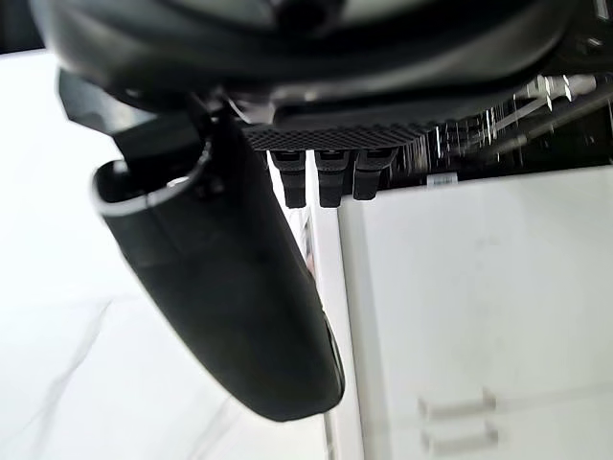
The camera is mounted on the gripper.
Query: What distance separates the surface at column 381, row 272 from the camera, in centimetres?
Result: Approximately 50.0 cm.
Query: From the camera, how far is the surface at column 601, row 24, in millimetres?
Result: I'd estimate 219 mm.
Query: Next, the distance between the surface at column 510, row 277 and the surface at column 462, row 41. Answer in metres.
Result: About 0.594 m, straight-line.
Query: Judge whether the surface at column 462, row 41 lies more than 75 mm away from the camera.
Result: no
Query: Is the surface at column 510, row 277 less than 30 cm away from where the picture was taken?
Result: no
